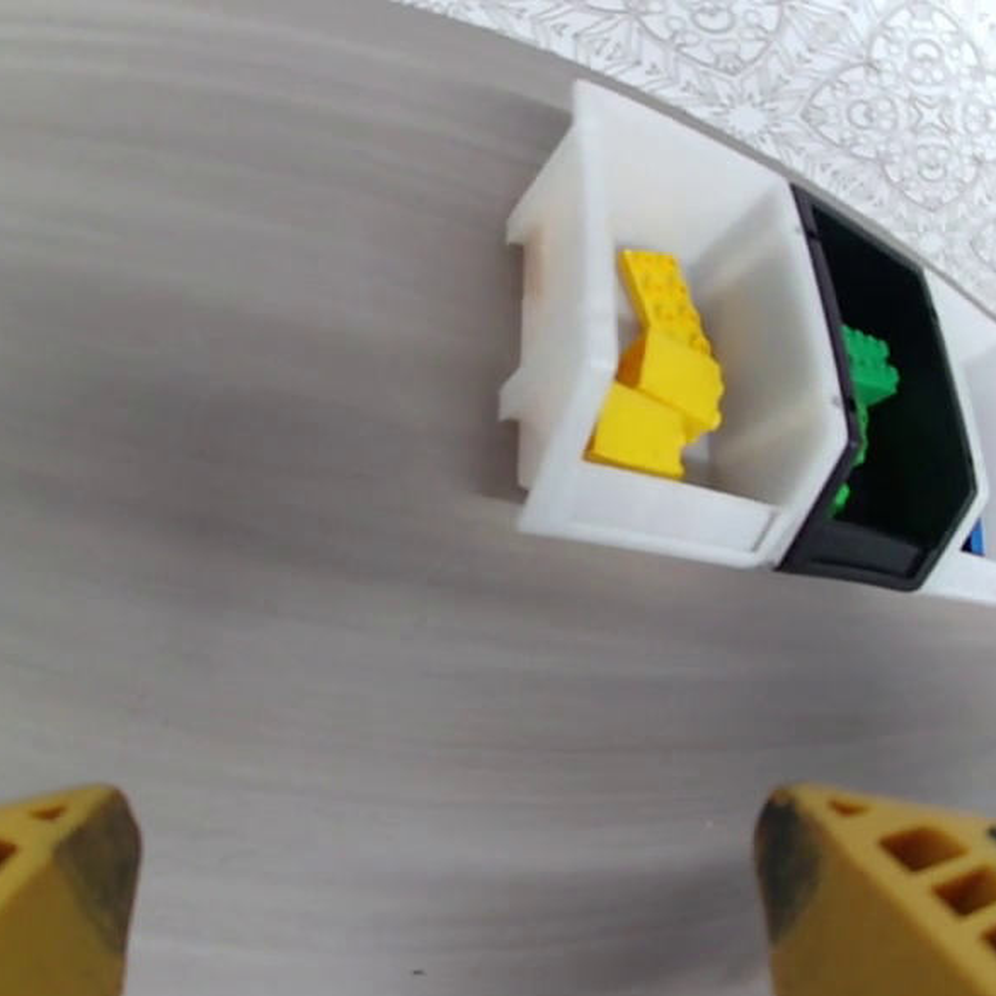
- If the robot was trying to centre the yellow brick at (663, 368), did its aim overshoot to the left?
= yes
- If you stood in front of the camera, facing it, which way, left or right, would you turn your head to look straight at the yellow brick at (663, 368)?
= left
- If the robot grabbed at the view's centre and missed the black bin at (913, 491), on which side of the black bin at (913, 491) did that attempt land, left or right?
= left
